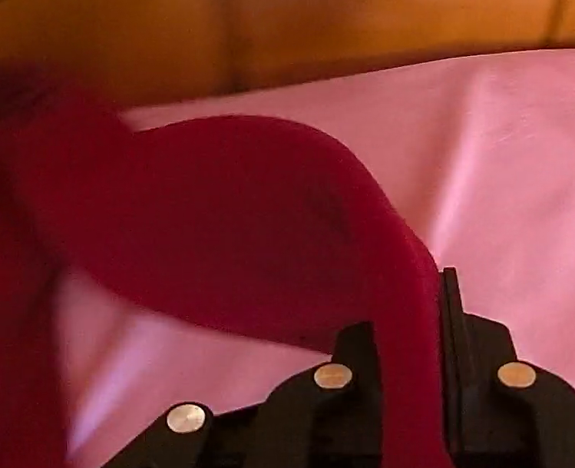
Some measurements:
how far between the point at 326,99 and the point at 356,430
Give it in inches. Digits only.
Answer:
15.4
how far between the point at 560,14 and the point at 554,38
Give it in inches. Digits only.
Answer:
1.4
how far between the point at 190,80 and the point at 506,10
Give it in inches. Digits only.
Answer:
15.4
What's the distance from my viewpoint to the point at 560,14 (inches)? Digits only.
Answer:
19.5
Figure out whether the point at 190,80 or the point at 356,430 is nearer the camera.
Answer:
point at 356,430
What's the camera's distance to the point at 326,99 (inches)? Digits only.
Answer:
17.0
